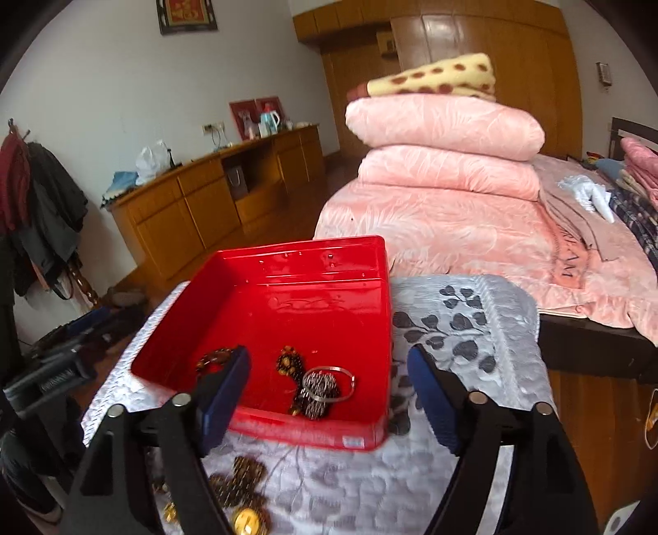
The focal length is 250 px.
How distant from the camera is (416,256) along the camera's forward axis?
2.067 feet

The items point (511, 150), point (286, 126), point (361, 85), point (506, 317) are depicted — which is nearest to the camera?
point (506, 317)

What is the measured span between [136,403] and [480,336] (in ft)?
1.372

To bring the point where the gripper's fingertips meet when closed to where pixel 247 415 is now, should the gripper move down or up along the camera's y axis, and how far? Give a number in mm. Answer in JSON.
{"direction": "down", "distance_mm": 54}

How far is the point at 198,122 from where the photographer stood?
168.1cm

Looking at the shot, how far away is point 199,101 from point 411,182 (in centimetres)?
209.6

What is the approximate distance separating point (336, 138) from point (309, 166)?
1633 millimetres

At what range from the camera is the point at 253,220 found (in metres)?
1.907

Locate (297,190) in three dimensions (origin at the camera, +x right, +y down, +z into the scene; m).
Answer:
(-0.318, -0.896, 2.407)

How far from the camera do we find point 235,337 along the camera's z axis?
30.0 centimetres

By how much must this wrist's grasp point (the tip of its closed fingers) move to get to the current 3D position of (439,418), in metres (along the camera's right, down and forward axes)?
(0.037, 0.012, -0.056)

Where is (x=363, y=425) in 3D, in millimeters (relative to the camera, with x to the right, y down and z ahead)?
(20, 84, 129)

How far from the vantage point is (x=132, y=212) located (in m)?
1.089

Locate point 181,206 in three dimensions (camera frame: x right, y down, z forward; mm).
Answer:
(-942, -473, 1367)

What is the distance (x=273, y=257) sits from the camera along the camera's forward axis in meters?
0.346

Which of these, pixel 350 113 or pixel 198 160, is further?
pixel 198 160

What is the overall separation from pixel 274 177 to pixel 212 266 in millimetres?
2058

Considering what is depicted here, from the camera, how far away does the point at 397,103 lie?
24.40 inches

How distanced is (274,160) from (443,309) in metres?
2.181

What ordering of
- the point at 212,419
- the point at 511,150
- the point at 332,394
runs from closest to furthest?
the point at 212,419 < the point at 332,394 < the point at 511,150

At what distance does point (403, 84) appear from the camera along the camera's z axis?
60.4cm

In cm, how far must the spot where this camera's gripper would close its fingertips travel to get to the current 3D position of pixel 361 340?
14.3

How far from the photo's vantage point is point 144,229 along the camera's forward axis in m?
1.179

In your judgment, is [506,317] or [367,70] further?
[367,70]

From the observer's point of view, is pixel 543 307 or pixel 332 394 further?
pixel 543 307

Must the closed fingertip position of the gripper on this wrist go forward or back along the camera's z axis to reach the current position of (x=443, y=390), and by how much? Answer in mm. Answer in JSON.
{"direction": "back", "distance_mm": 54}

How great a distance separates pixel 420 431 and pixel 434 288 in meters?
0.184
